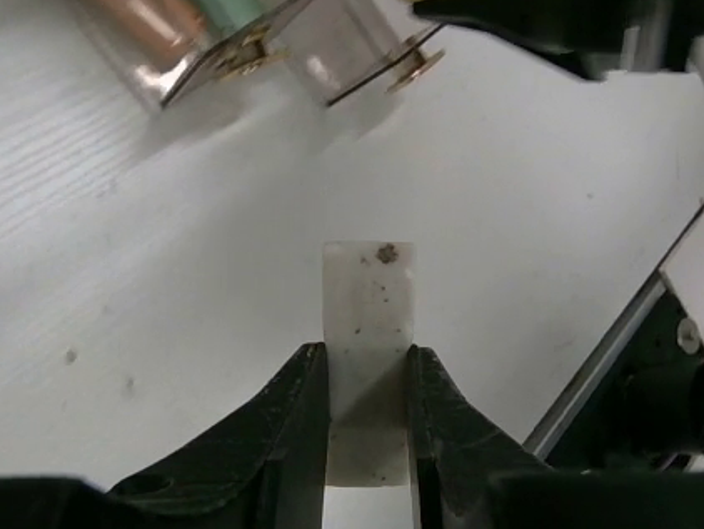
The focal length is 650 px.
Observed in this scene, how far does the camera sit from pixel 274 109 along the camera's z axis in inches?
13.82

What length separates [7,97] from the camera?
0.935ft

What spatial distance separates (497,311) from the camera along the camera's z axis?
1.346 ft

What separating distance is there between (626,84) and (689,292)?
179mm

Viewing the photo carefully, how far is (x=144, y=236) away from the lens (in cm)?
30.5

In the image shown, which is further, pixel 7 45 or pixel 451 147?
pixel 451 147

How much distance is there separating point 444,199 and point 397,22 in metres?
0.11

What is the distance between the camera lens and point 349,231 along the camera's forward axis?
0.36m

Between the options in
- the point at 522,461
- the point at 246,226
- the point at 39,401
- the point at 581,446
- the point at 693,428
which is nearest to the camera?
the point at 522,461

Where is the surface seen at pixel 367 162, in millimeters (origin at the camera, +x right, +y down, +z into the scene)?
(10, -58, 377)

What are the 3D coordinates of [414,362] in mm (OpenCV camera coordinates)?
(12, 19, 128)

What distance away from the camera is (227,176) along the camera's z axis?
33.1 centimetres

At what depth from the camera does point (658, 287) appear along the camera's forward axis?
0.50 meters

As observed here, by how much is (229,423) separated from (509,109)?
1.293ft

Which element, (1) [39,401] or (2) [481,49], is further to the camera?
(2) [481,49]

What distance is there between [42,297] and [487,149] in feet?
0.92

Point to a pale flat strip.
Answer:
(367, 287)

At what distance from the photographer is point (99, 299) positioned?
0.29 metres
